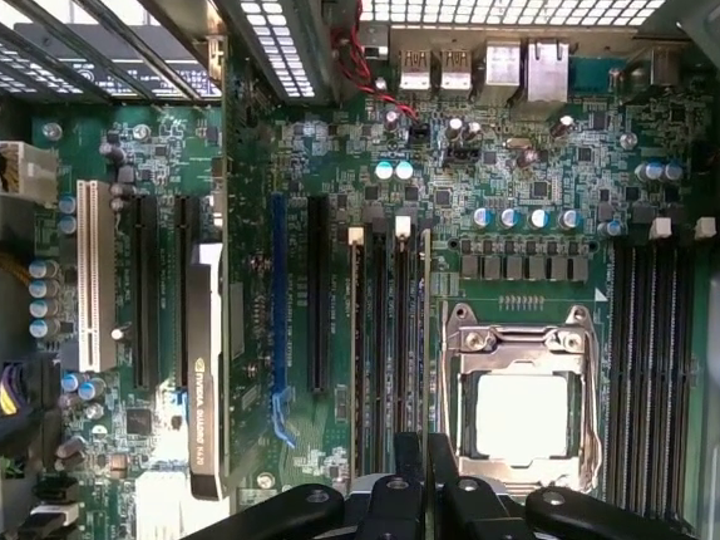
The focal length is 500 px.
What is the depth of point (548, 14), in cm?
18.3
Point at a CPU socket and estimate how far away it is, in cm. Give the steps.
Location: (517, 382)
Endpoints: (517, 325), (523, 495)
Apparent span = sqrt((523 - 517)**2 + (495 - 325)**2) = 170 px
Physical span ~ 8.1 cm
Depth = focal length * physical span / apparent span = 500 * 8.1 / 170 = 23.8 cm
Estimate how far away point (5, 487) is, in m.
0.222
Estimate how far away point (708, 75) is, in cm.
23.0
